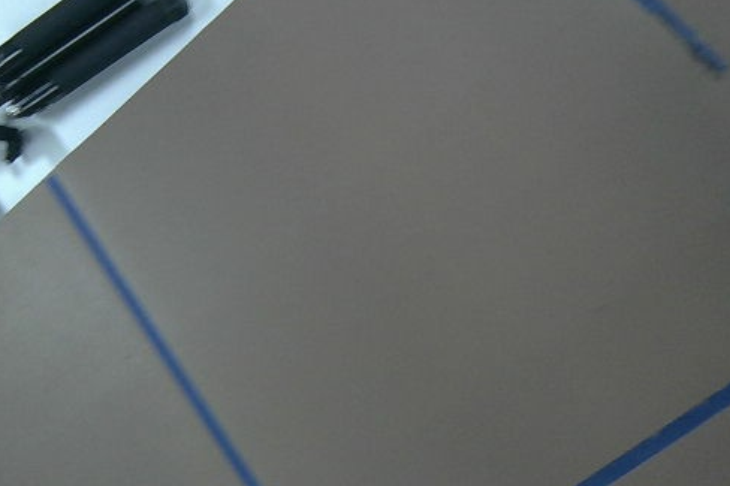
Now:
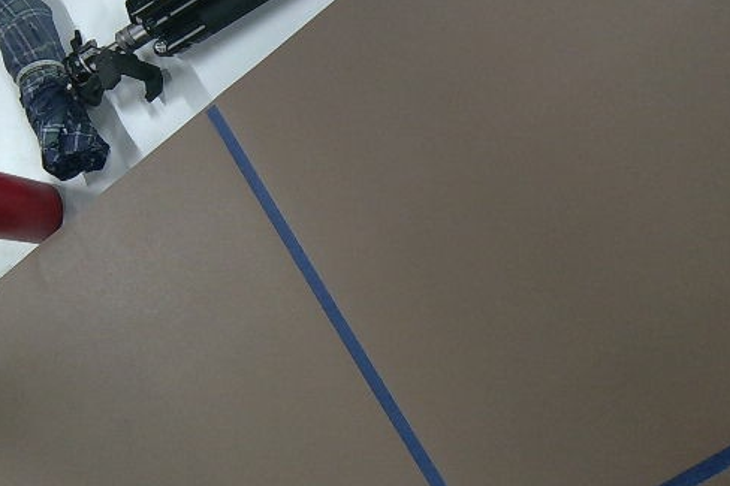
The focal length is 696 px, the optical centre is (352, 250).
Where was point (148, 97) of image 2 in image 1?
[10, 158]
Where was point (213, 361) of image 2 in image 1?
[69, 431]
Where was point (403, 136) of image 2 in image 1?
[236, 200]
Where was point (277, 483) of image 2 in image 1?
out of view
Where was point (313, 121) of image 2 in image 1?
[151, 188]
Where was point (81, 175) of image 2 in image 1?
out of view
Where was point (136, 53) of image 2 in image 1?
out of view
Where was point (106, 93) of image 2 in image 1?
out of view
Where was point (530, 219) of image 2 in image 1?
[357, 277]
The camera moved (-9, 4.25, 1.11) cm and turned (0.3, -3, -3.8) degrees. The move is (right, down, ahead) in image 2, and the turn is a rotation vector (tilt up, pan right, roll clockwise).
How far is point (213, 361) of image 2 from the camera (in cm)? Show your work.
In image 1: (69, 431)
Lens distortion: small
Corrected for the turn = (69, 431) rotated by (-0.3, 3, 3.8) degrees = (99, 414)
Disparity in x = 99 − 213 = -114 px
Pixels from centre = 99 − 352 = -253 px
Depth = (focal length × move right − pixels from centre × move ahead) / disparity = (696 × (-9) − (-253) × 1.11) / (-114) = (-6264 − (-280.83)) / (-114) = -5983.17 / (-114) = 52.5 cm
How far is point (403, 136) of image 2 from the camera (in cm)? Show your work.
In image 1: (236, 200)
Lens distortion: small
Corrected for the turn = (236, 200) rotated by (-0.3, 3, 3.8) degrees = (277, 198)
Disparity in x = 277 − 403 = -126 px
Pixels from centre = 277 − 352 = -75 px
Depth = (focal length × move right − pixels from centre × move ahead) / disparity = (696 × (-9) − (-75) × 1.11) / (-126) = (-6264 − (-83.25)) / (-126) = -6180.75 / (-126) = 49.1 cm
